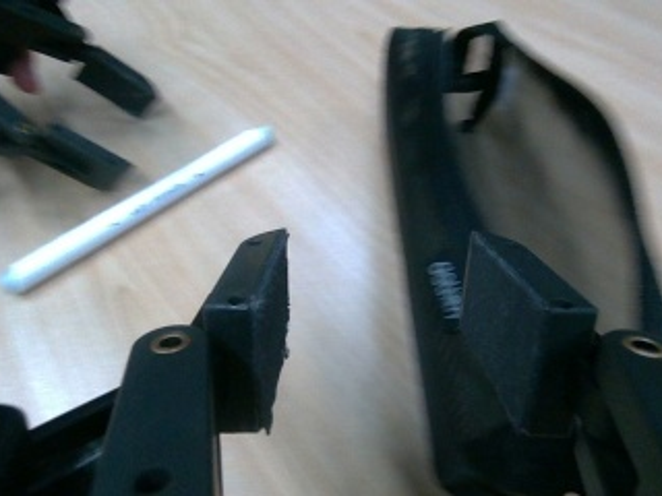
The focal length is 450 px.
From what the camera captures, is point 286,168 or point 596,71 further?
point 596,71

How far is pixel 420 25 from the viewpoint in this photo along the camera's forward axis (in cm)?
33.4

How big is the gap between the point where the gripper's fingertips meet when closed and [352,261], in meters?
0.098

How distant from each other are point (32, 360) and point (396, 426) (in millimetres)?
148

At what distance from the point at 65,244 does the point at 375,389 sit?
0.514ft

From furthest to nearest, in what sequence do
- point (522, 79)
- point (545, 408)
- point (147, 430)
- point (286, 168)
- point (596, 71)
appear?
point (596, 71)
point (286, 168)
point (522, 79)
point (545, 408)
point (147, 430)

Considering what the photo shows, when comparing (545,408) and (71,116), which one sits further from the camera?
(71,116)

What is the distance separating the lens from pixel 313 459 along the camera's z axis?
160 millimetres

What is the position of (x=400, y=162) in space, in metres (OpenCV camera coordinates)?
(0.026, -0.033, 0.170)

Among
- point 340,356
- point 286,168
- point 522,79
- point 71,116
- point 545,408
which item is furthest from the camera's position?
point 71,116

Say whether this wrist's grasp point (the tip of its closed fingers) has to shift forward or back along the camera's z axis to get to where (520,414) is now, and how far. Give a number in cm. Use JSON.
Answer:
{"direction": "back", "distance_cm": 3.4}

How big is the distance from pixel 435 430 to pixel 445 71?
129 mm

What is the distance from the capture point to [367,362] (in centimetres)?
18.2

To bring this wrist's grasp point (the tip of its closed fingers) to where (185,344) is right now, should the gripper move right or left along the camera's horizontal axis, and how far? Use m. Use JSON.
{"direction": "left", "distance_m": 0.032}

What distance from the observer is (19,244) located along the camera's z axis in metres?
0.214

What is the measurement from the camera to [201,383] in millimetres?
61

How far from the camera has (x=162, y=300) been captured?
0.198 m

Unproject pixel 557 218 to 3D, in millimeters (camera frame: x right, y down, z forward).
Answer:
(114, -15, 225)

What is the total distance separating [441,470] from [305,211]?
0.446 feet

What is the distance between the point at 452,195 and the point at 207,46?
25.2 centimetres

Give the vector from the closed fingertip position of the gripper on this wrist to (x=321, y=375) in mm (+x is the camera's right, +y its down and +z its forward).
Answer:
(-13, 42, 67)

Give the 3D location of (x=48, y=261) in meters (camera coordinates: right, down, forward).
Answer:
(-0.130, 0.006, 0.205)

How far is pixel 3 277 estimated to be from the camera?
0.203 meters

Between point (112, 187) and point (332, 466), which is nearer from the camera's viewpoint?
point (332, 466)

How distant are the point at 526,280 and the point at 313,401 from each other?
0.379 feet

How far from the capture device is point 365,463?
16.0 centimetres

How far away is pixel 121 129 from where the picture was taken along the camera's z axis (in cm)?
26.3
